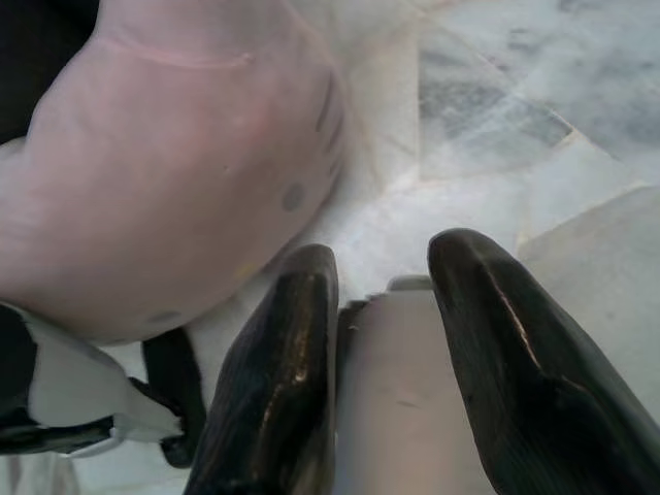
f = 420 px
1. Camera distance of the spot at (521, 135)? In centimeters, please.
~54.0 centimeters
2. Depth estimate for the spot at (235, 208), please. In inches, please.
~14.8 inches
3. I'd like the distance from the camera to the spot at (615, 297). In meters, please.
~0.501 meters
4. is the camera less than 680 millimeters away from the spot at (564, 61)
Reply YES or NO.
YES
